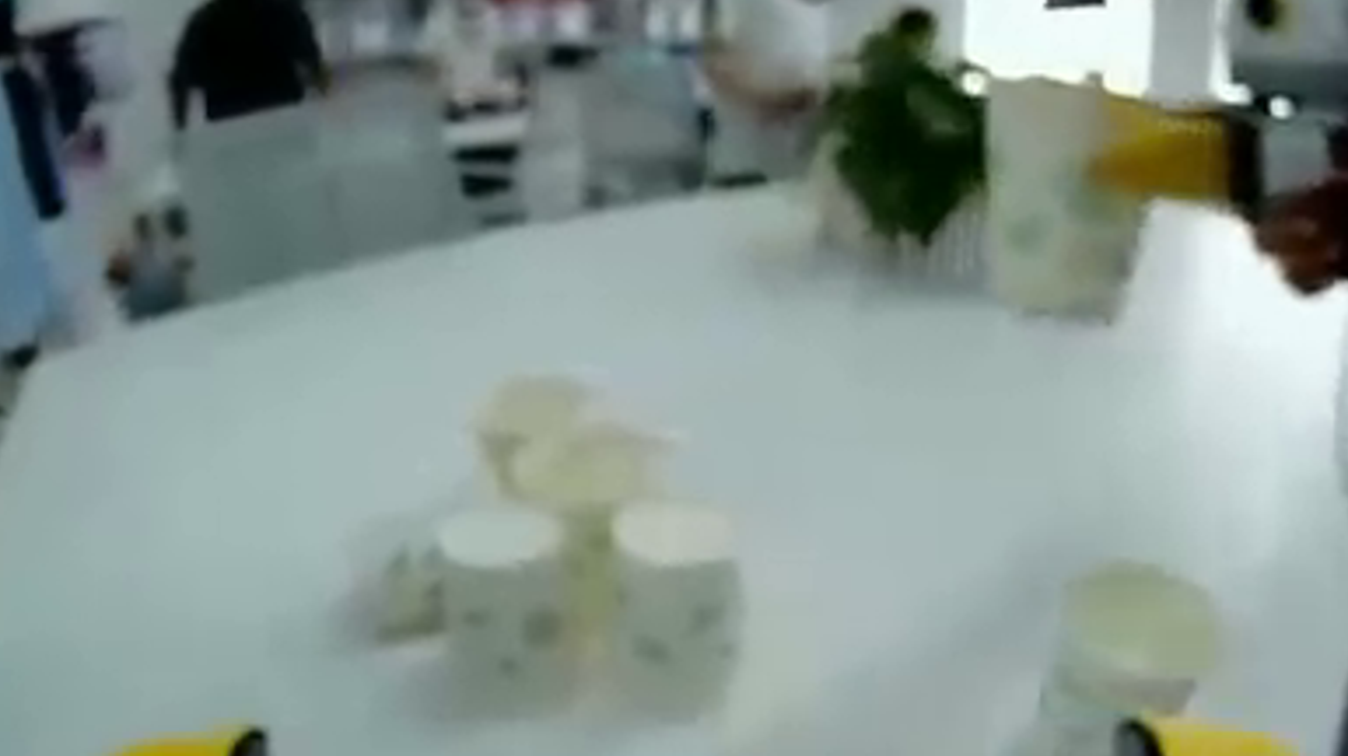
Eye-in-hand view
The depth of the plant is 74.8 cm.
The paper cup seen at (681, 621) is approximately 4.8 cm in width.
The camera depth at the paper cup seen at (681, 621) is 28.7 cm.
